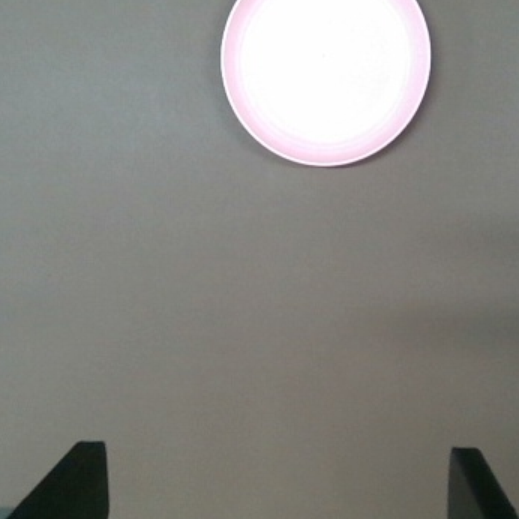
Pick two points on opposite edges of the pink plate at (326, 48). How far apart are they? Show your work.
Real size ≈ 19.5 cm
Edges: (222, 57), (429, 57)
Size in pixels = 429 - 222 = 207 px
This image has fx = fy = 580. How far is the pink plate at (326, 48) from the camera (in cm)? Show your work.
Distance from the camera = focal length × real size / size in pixels = 580 × 19.5 / 207 = 54.6 cm
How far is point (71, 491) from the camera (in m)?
0.128
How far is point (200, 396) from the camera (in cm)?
63.6
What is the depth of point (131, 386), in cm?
63.8
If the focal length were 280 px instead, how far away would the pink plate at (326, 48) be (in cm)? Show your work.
Distance from the camera = focal length × real size / size in pixels = 280 × 19.5 / 207 = 26.4 cm
